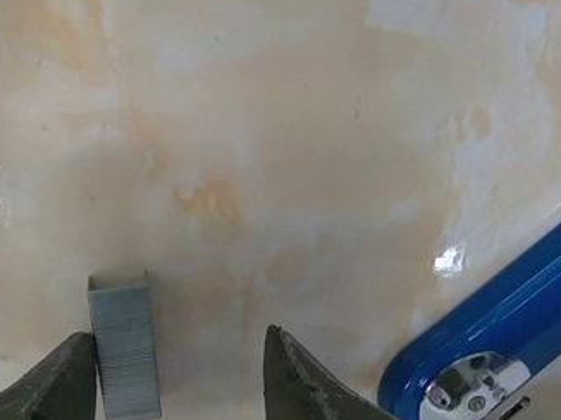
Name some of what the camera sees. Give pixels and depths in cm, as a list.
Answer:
- table (336,97): 14.0 cm

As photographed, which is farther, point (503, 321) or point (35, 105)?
point (503, 321)

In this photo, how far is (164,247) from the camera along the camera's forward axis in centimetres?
14.2

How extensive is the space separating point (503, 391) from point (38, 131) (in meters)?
0.120

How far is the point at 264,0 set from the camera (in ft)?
0.428

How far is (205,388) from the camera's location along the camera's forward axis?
15.6 centimetres

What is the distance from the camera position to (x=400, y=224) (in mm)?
153

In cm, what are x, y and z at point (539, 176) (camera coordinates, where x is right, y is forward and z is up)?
(5.7, 15.7, 0.7)

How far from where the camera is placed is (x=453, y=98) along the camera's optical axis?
5.76 inches

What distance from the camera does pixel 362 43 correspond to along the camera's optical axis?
0.452ft

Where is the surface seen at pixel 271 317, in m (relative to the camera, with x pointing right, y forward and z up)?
(-0.002, 0.154, -0.025)

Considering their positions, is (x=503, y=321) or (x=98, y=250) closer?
(x=98, y=250)

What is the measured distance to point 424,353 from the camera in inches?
6.34

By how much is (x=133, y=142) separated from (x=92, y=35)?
0.071 ft

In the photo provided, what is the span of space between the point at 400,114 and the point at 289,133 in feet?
0.077

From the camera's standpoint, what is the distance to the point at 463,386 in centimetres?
16.1
